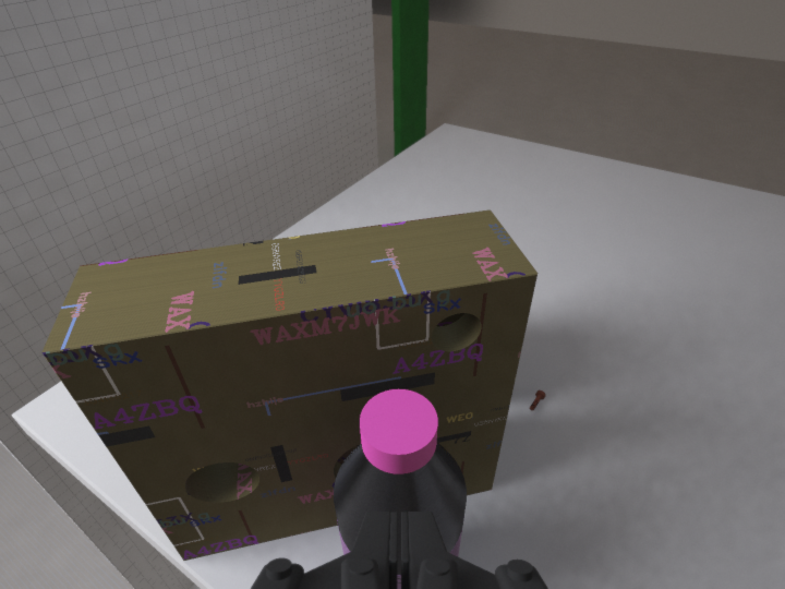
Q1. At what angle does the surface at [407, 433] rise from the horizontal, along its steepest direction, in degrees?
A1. 0

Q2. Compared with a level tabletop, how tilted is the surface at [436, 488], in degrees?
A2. 63

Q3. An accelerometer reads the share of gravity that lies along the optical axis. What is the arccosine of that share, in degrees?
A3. 50

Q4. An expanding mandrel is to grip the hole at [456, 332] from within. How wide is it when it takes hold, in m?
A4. 0.025

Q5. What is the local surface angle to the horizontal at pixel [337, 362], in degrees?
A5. 90

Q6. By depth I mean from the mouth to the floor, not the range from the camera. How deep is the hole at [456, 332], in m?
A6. 0.018

